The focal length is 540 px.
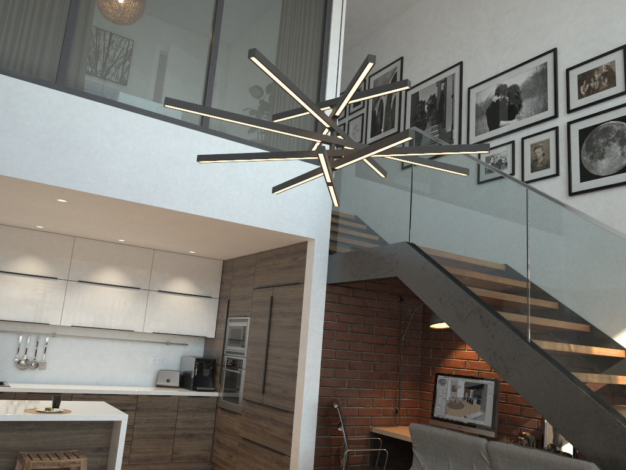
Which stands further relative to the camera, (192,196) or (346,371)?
(346,371)

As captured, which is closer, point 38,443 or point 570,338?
point 570,338

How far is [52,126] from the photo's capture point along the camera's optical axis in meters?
3.88

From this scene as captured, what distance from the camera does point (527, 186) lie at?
3.36 meters

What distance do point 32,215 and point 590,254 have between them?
4.51 m

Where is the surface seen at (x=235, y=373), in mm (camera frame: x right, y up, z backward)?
(-917, -1634, -6427)

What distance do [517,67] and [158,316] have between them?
4575 millimetres

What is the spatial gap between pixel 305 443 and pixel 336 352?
83 centimetres

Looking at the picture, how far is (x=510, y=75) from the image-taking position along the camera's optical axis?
5.12 m

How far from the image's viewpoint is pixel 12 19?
12.7ft

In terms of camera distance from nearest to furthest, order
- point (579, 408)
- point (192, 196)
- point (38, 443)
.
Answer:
point (579, 408)
point (38, 443)
point (192, 196)

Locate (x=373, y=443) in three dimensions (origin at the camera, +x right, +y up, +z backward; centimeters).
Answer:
(56, -193, -500)

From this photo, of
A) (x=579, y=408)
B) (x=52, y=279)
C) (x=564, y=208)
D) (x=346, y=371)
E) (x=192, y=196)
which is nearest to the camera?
(x=579, y=408)

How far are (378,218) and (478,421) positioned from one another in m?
1.90

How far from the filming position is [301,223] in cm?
492

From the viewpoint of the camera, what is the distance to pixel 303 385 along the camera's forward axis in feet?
15.5

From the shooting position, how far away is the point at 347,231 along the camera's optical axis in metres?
4.92

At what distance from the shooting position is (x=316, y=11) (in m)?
5.41

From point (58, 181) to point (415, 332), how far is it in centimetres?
355

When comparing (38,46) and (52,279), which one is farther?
(52,279)

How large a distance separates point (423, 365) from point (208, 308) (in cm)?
263

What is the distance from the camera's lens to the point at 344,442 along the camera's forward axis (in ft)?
15.6

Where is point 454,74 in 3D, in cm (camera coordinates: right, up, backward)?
(150, 170, -576)
